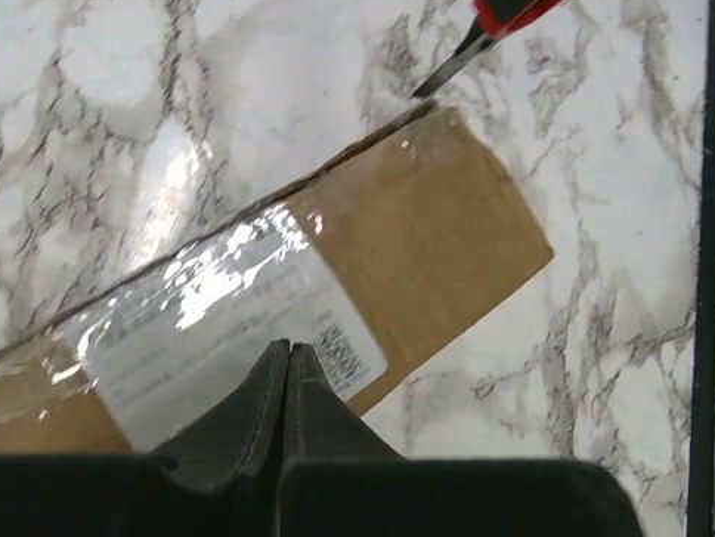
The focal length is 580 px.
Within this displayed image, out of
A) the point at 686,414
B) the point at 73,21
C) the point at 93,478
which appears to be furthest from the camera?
the point at 686,414

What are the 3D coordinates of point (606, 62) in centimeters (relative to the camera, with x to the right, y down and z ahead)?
(15.4, -12.7, 37.1)

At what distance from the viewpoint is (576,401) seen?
292 mm

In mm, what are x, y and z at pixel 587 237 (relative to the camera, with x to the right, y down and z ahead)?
(125, -17, 325)

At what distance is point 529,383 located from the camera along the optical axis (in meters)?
0.285

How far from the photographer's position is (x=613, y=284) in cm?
32.2

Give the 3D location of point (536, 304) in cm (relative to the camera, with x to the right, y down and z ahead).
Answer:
(9.1, 1.8, 30.0)

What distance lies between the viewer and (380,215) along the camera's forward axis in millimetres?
178

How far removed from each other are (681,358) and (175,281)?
0.287 metres

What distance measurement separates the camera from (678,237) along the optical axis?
13.79 inches

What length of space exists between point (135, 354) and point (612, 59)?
0.350 meters

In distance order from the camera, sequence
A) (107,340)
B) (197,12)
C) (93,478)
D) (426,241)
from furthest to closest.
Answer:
(197,12)
(426,241)
(107,340)
(93,478)

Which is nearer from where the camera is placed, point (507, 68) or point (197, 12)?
point (197, 12)

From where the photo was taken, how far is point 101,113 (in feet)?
0.810

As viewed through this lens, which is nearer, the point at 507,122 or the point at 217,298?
the point at 217,298

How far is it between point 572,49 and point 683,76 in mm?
87

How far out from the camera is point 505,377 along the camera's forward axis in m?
0.282

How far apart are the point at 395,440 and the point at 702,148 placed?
282 millimetres

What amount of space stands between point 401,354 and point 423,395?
96 mm

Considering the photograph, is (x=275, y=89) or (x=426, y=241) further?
(x=275, y=89)

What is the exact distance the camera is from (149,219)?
0.242m

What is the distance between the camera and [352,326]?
170 mm

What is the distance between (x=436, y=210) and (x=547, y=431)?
0.152m
